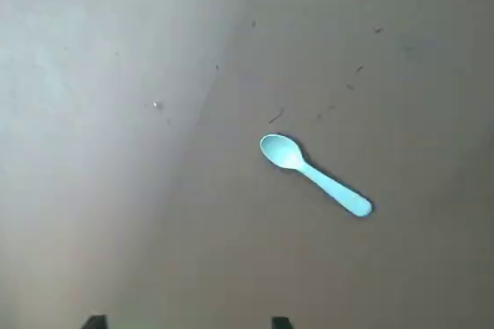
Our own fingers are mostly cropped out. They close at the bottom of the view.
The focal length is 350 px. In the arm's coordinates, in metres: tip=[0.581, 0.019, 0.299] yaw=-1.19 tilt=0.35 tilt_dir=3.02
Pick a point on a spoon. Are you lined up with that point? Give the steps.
Spoon: pixel (282, 150)
Where the gripper would land: (245, 153)
Gap right in the image ~ 0.043 m
Gap up in the image ~ 0.005 m
Image right, in the arm's axes = (cos(yaw), sin(yaw)) = (cos(-1.19), sin(-1.19)) = (0.372, -0.928)
Image up, in the arm's axes = (-sin(yaw), cos(yaw)) = (0.928, 0.372)
Move = gap right * image right + gap up * image up = 0.043 * (0.372, -0.928) + 0.005 * (0.928, 0.372) = (0.021, -0.038) m
Goal = tip + move = (0.581, 0.019) + (0.021, -0.038) = (0.602, -0.019) m
Distance to move = sqrt(0.021**2 + (-0.038)**2) = 0.043 m
Lined up (within 0.02 m)? 0.043 >= 0.02, so no
